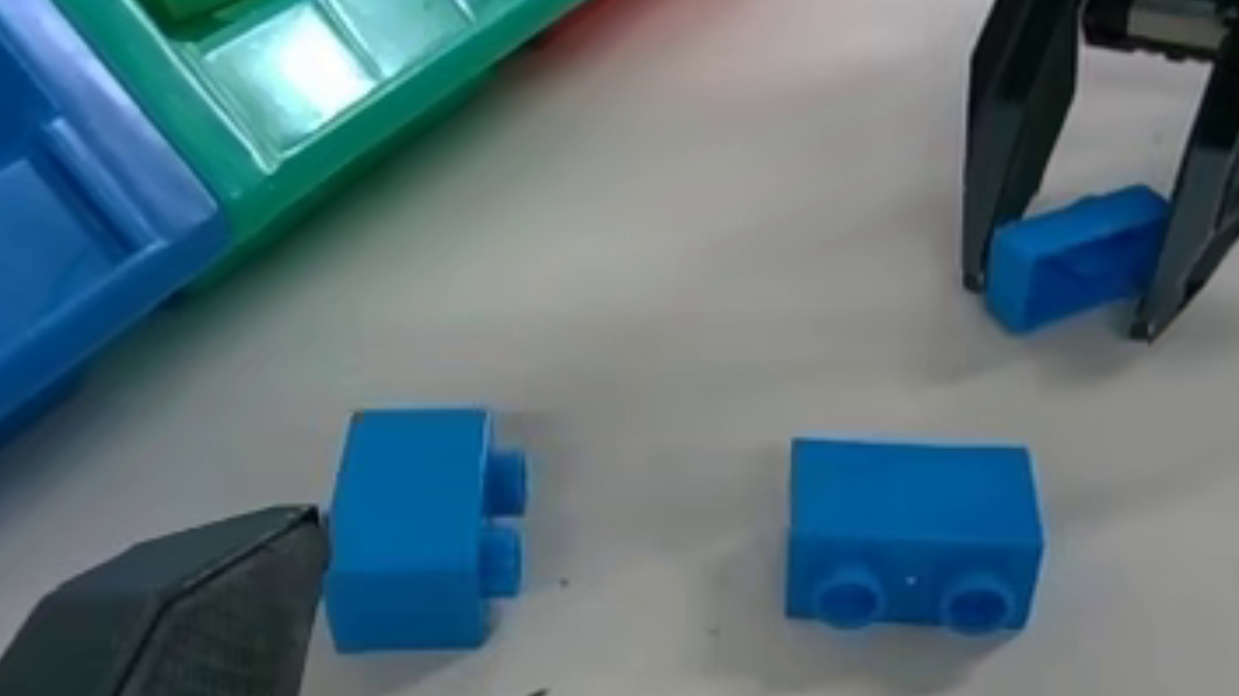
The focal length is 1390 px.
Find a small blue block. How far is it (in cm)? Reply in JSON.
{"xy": [915, 533], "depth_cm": 17.0}
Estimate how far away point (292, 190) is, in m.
0.21
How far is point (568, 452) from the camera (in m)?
0.21
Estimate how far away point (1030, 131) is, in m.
0.24
